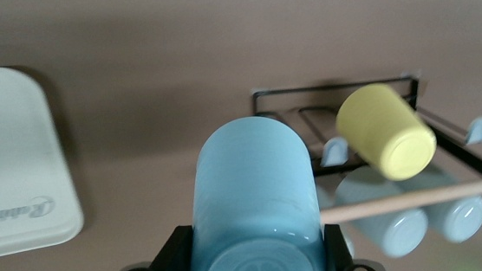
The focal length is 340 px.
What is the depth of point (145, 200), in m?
0.431
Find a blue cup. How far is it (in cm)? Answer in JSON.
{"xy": [253, 218], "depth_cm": 13.1}
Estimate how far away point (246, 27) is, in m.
0.389
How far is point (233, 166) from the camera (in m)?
0.158
